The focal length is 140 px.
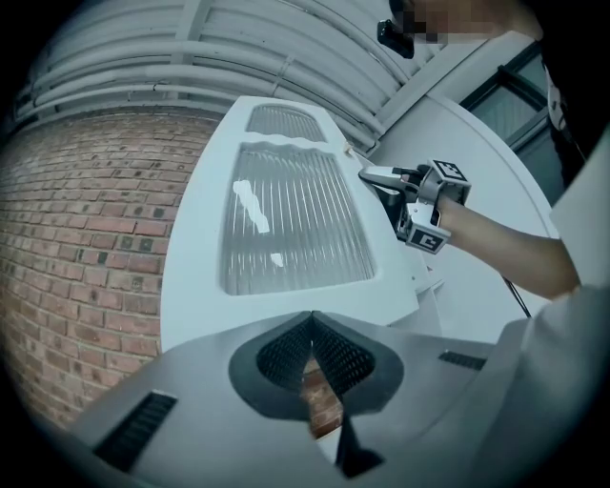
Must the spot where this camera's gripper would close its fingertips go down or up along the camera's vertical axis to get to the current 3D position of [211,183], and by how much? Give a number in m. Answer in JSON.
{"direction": "up", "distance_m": 0.132}

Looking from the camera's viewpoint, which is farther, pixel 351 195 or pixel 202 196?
pixel 351 195

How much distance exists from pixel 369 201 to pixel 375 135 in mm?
1433

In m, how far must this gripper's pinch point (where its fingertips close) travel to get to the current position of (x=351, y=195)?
0.19

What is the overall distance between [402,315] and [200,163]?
35.0 cm

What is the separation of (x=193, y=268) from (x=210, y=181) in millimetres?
115

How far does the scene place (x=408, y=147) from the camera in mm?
1014

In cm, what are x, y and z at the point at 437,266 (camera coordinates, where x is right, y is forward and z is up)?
(69.1, 60.6, -12.4)

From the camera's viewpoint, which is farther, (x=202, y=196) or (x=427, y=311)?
(x=427, y=311)

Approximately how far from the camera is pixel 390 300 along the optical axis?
0.515ft

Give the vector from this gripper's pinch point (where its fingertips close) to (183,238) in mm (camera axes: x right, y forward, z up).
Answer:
(-145, 20, 58)

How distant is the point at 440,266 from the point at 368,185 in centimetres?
72.5

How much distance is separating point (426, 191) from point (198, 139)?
3.172 ft

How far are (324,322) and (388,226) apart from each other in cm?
19.5

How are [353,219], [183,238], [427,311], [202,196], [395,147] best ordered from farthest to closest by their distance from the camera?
[395,147]
[427,311]
[353,219]
[202,196]
[183,238]

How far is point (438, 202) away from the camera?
0.17m

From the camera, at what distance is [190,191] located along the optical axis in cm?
14.7

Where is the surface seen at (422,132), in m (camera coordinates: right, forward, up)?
(1.022, 0.880, 0.990)

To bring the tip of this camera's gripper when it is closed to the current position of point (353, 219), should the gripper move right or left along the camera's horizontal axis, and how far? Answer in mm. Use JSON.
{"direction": "right", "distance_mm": 60}

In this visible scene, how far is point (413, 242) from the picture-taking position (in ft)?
0.69

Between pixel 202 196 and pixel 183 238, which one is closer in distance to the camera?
pixel 183 238

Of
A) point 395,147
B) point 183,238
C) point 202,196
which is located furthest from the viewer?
point 395,147

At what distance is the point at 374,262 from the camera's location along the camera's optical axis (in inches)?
7.02

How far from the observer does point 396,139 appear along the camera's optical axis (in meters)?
1.12

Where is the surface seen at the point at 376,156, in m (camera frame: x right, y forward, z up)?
(0.740, 1.318, 0.924)

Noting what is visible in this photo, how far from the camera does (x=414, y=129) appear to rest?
94.5 cm

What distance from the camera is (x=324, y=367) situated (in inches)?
3.47
